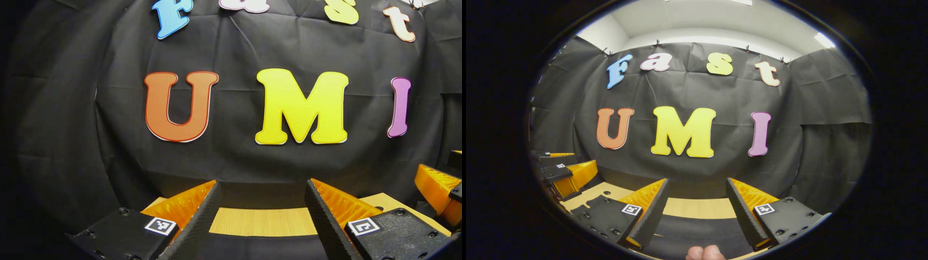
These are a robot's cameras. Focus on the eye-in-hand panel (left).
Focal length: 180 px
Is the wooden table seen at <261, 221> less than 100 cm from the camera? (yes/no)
yes

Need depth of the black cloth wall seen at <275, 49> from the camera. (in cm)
51.9 cm

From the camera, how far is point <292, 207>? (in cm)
59.6 cm

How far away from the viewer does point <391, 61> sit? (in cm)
43.3 cm

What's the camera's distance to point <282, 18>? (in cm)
49.8 cm

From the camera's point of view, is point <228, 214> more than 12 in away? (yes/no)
yes

